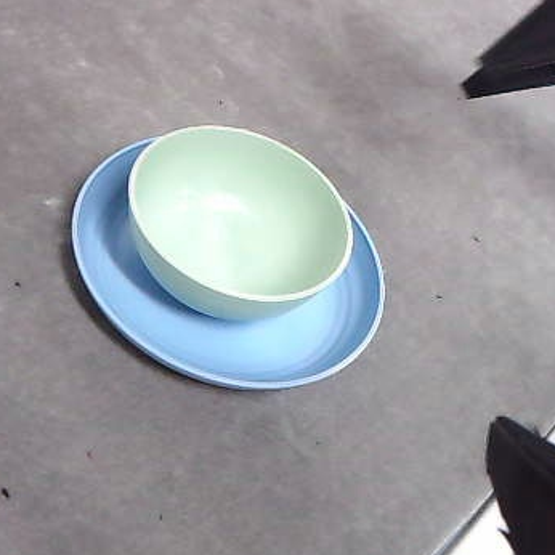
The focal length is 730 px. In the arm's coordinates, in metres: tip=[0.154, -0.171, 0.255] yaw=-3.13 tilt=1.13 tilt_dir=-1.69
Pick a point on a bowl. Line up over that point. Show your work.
Bowl: pixel (238, 222)
Spot straight below the gripper: below the picture
Error right in the picture ≈ 0.066 m
Error up in the picture ≈ 0.294 m
Picture right, in the arm's axes = (cos(yaw), sin(yaw)) = (cos(-3.13), sin(-3.13)) = (-1.000, -0.012)
Picture up, in the arm's axes = (-sin(yaw), cos(yaw)) = (0.012, -1.000)
Move = error right × picture right + error up × picture up = 0.066 × (-1.000, -0.012) + 0.294 × (0.012, -1.000) = (-0.062, -0.295) m
Goal = tip + move = (0.154, -0.171) + (-0.062, -0.295) = (0.092, -0.466) m
Length of the move = √((-0.062)² + (-0.295)²) = 0.301 m
Lined up before the move (within 0.02 m)? 0.301 ≥ 0.02, so no
